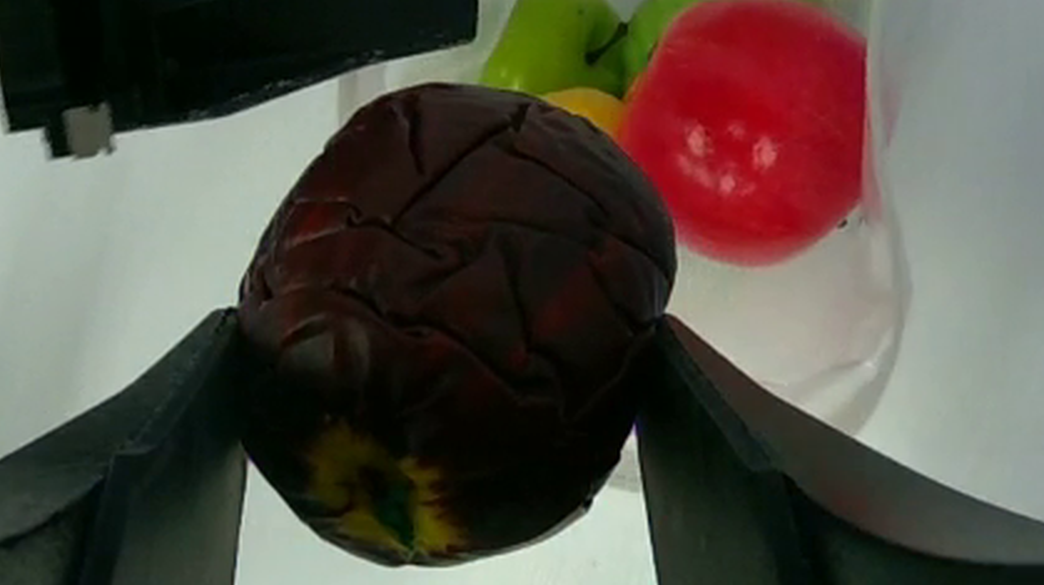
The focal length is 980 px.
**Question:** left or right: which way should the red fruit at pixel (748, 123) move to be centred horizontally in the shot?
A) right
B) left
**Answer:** B

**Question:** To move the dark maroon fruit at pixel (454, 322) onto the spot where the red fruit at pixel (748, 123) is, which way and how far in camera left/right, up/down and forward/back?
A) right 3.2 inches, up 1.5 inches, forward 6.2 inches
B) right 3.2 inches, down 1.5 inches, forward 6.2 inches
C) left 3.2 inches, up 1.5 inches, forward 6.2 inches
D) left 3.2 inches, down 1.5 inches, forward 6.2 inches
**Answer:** A

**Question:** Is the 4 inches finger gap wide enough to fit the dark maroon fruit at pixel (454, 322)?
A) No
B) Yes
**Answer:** B

